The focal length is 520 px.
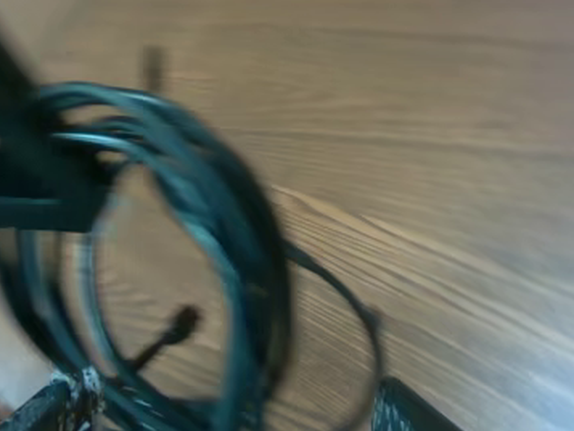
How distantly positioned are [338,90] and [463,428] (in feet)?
1.14

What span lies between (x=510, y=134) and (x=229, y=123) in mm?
308

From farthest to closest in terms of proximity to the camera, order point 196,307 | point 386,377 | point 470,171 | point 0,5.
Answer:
point 0,5
point 196,307
point 470,171
point 386,377

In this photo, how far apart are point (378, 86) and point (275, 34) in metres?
0.19

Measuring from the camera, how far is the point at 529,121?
450mm

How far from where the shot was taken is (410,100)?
51.5 cm

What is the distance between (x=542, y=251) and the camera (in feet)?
1.30

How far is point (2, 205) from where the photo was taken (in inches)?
5.24

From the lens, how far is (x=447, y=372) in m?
0.38

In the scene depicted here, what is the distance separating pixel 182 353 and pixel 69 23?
764 mm

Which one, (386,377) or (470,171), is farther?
(470,171)

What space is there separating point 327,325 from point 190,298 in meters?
0.15

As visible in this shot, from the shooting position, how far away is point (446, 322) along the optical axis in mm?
400

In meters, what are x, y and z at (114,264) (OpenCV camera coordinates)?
(-0.200, 0.057, 0.590)

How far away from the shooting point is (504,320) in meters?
0.38

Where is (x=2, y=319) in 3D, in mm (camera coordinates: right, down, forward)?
(-362, 132, 633)

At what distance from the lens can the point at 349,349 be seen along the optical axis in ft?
1.39

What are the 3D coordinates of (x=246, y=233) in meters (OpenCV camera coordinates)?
(-0.011, 0.005, 0.142)

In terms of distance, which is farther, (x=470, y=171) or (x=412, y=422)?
(x=470, y=171)

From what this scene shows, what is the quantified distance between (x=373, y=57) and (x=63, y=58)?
619mm

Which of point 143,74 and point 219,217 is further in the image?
point 143,74

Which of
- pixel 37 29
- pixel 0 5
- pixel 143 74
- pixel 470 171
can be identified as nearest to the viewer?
pixel 470 171

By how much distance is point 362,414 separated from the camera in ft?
1.29
